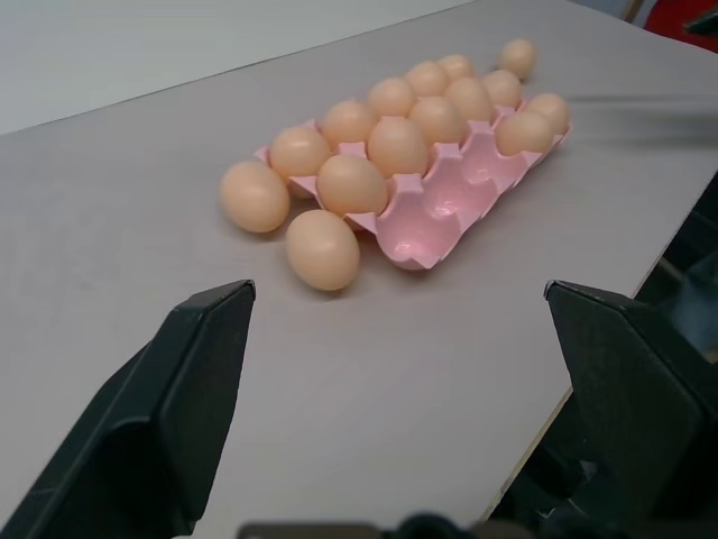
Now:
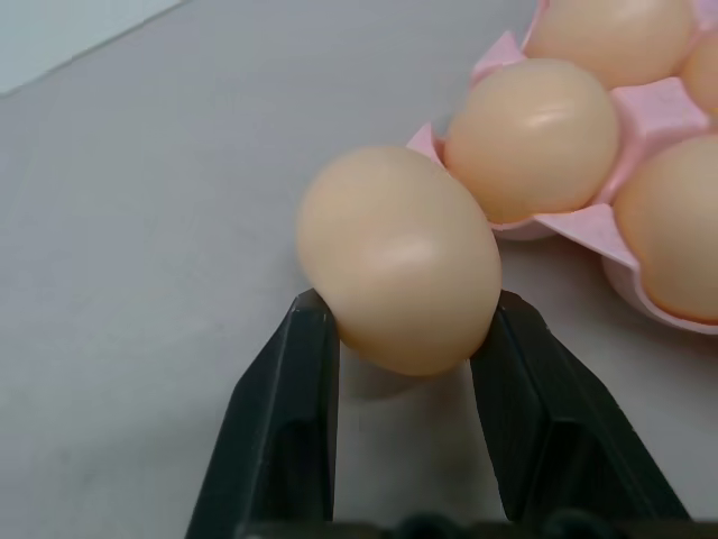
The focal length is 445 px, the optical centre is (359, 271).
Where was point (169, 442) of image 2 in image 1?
[144, 240]
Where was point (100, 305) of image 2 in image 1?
[124, 197]
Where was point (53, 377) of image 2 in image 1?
[101, 217]
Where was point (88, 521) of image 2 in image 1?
[110, 256]
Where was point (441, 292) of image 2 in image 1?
[244, 187]
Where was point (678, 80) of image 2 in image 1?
[363, 142]
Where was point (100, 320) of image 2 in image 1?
[123, 202]
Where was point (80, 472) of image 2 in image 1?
[108, 244]
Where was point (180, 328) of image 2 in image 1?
[156, 208]
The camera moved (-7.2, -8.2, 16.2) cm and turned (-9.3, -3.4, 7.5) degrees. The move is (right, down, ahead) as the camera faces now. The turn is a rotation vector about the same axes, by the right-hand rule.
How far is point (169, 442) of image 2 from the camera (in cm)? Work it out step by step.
Same point in image 1: (144, 240)
Lens distortion: small
With the camera's turn undone = (144, 240) rotated by (9.3, 3.4, -7.5) degrees = (165, 195)
Shift in y = 195 - 442 = -247 px
Pixels from centre = 195 - 271 = -76 px
Depth = (focal length × move down - pixels from centre × move ahead) / shift = (445 × (-8.2) - (-76) × 16.2) / (-247) = (-3649 - (-1231.2)) / (-247) = -2417.8 / (-247) = 9.8 cm
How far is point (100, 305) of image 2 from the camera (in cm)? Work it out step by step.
Same point in image 1: (124, 197)
Lens distortion: small
With the camera's turn undone = (124, 197) rotated by (9.3, 3.4, -7.5) degrees = (137, 154)
Shift in y = 154 - 305 = -151 px
Pixels from centre = 154 - 271 = -117 px
Depth = (focal length × move down - pixels from centre × move ahead) / shift = (445 × (-8.2) - (-117) × 16.2) / (-151) = (-3649 - (-1895.4)) / (-151) = -1753.6 / (-151) = 11.6 cm
